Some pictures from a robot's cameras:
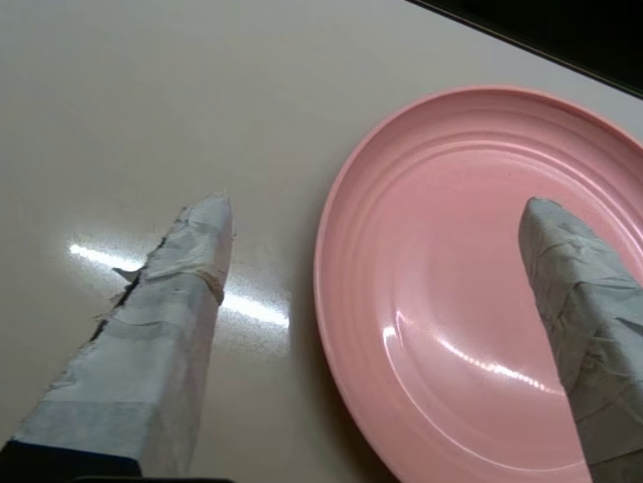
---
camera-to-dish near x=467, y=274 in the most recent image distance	0.237 m
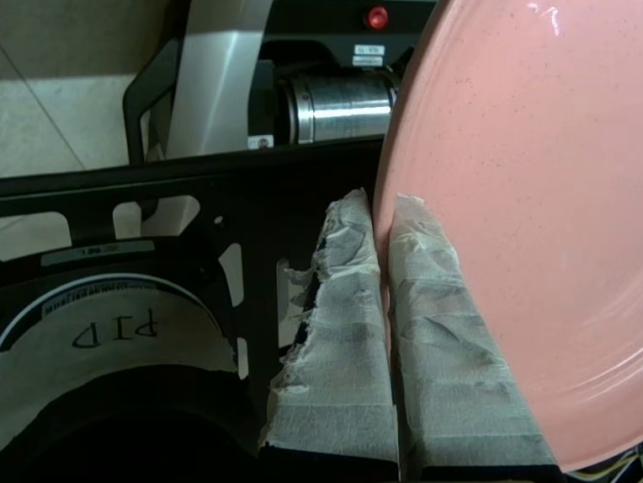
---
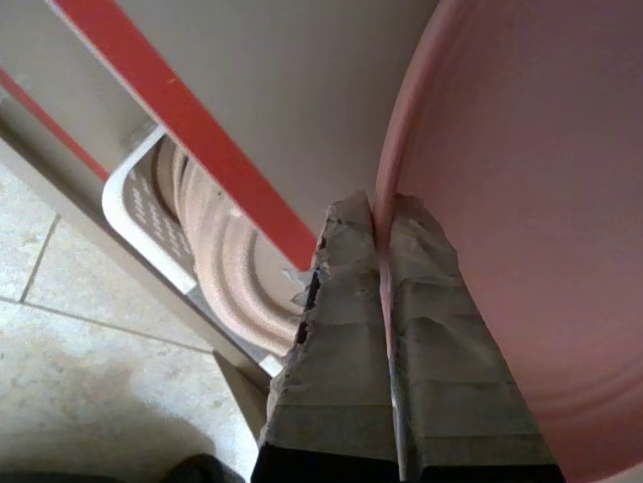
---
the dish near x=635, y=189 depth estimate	0.197 m
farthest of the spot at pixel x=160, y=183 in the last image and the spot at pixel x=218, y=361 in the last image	The spot at pixel x=218, y=361 in the last image
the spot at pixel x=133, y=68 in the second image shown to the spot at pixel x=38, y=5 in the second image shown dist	0.138 m
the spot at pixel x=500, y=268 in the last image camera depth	0.185 m
